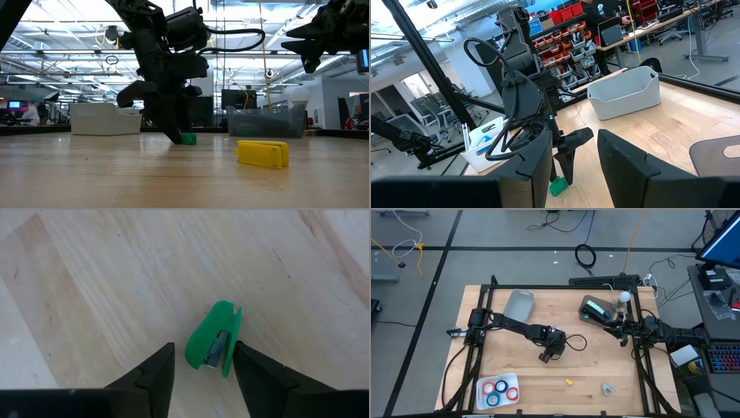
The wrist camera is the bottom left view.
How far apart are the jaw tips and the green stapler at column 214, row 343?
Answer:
Around 1.6 cm to the green stapler at column 214, row 343.
